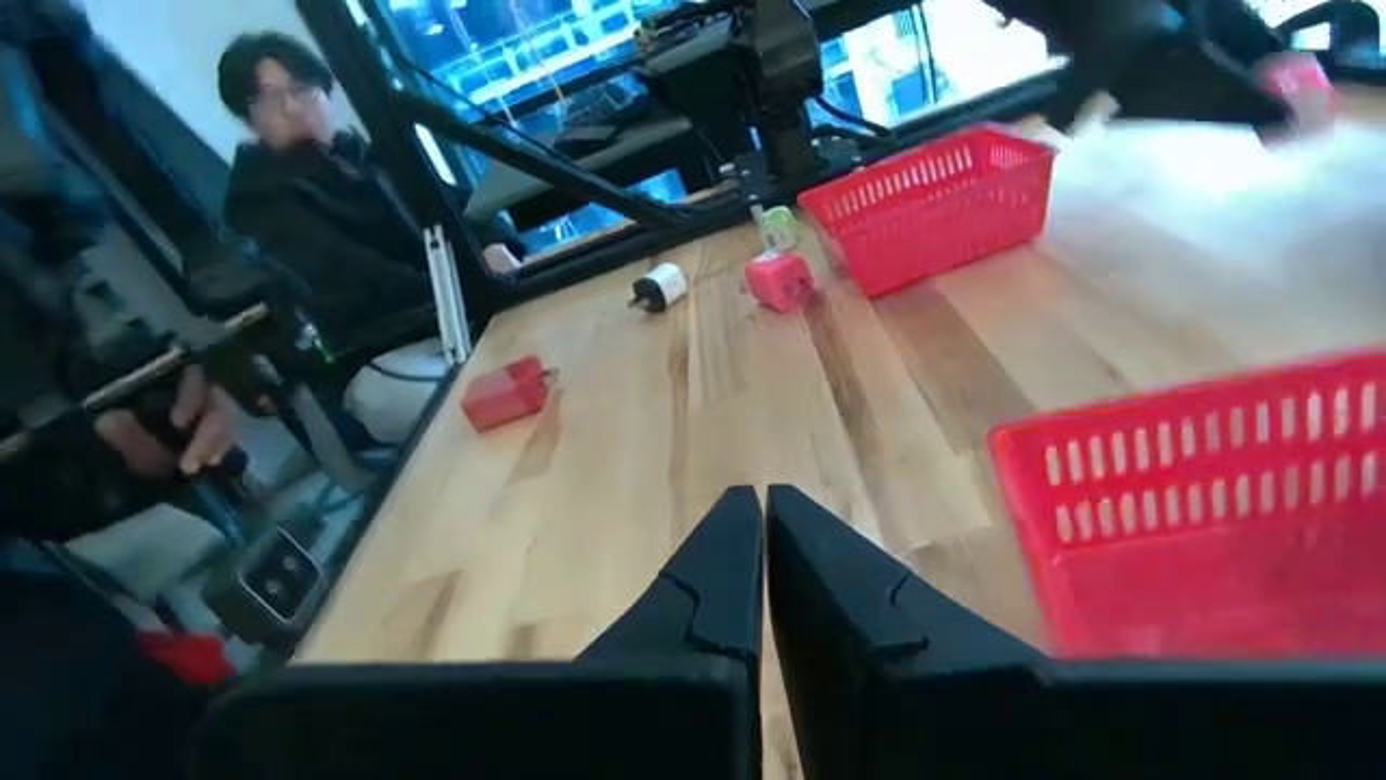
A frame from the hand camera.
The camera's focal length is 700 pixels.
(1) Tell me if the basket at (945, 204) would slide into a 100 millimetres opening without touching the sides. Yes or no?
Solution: No
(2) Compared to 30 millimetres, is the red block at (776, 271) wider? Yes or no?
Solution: Yes
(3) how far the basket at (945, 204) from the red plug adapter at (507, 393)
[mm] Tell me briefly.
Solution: distance from the basket at (945, 204) to the red plug adapter at (507, 393) is roughly 328 millimetres
